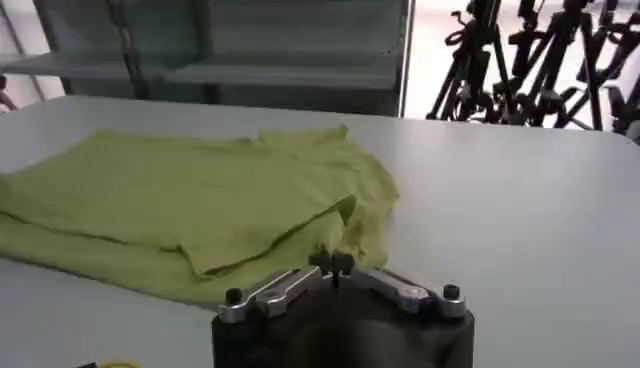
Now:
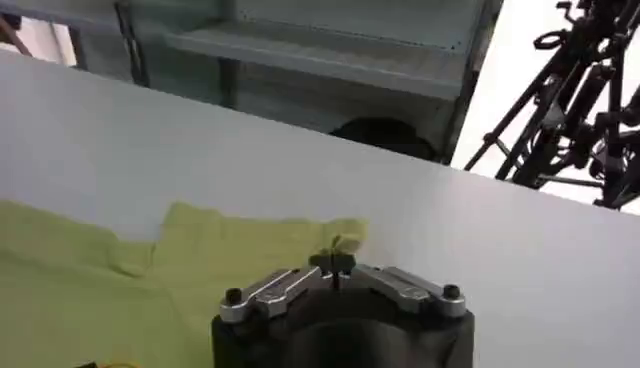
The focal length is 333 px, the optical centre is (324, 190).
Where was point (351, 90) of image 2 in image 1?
[316, 96]
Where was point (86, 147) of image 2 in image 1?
[179, 134]
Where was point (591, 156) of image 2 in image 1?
[499, 116]
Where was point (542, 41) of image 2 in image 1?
[451, 39]
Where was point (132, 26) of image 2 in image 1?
[139, 70]
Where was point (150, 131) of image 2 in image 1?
[209, 123]
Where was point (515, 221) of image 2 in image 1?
[410, 132]
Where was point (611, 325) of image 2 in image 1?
[442, 156]
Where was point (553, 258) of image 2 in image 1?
[425, 142]
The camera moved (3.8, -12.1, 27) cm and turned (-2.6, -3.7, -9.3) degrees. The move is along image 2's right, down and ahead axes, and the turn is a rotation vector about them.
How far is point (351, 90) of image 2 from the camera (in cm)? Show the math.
Same point in image 1: (316, 96)
Lens distortion: small
With the camera's turn undone = (316, 96) rotated by (2.6, 3.7, 9.3) degrees = (354, 81)
Disparity in y = 81 - 90 = -9 px, too small to triangulate
Depth by eye ~ 121.0 cm
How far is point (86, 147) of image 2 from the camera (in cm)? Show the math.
Same point in image 1: (179, 134)
Lens distortion: small
With the camera's turn undone = (179, 134) rotated by (2.6, 3.7, 9.3) degrees = (214, 99)
Disparity in x = 214 - 86 = 128 px
Pixels from centre = 214 - 324 = -110 px
Depth = (focal length * move right - pixels from centre * move ahead) / disparity = (333 * 3.8 - (-110) * 27) / 128 = (1265.4 - (-2970)) / 128 = 4235.4 / 128 = 33.1 cm
